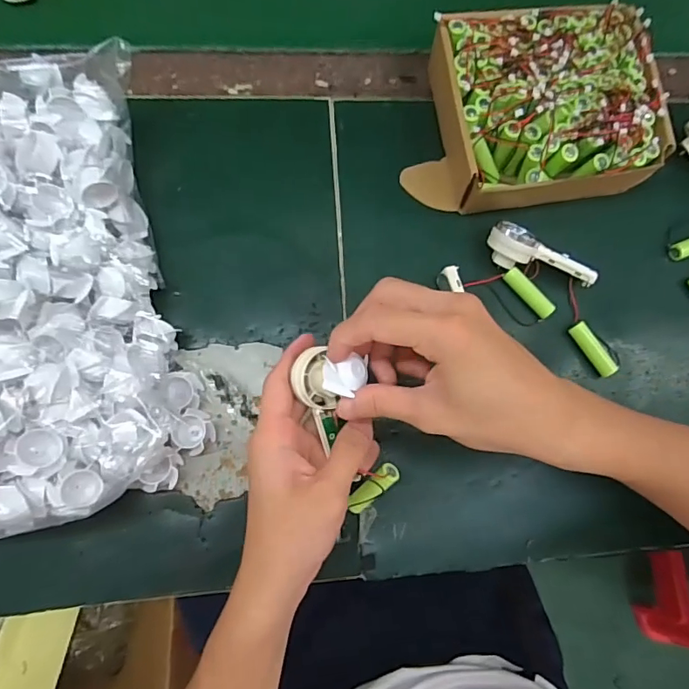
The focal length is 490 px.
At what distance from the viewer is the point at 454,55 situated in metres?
0.390

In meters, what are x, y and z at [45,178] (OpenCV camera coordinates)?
(-0.191, -0.106, 0.340)

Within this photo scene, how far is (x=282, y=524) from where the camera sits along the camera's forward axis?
0.896 ft

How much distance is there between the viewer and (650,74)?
1.278 feet

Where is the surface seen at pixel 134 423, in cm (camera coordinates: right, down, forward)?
(-14.1, 5.5, 34.4)

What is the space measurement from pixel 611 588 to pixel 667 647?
0.145 meters

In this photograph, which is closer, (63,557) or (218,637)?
(218,637)

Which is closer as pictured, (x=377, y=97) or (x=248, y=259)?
(x=248, y=259)

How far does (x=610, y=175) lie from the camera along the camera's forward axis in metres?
0.382

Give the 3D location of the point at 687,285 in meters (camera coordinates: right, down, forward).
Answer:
(0.303, -0.051, 0.419)

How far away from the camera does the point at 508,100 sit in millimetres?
386

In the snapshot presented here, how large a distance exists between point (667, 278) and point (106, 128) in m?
0.468

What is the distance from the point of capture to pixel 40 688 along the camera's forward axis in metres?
0.693

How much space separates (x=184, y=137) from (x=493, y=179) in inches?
10.33

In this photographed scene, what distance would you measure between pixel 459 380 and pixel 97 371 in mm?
237

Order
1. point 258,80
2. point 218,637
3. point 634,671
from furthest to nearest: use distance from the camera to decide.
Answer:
point 634,671 > point 258,80 > point 218,637

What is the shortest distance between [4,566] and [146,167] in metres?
0.324

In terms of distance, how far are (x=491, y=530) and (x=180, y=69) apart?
46.3cm

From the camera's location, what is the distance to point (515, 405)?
25.1 cm

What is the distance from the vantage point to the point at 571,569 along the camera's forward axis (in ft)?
3.554

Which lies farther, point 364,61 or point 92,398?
point 364,61

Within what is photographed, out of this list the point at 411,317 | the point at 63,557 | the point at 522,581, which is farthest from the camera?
the point at 522,581

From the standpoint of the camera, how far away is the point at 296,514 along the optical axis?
0.896 feet
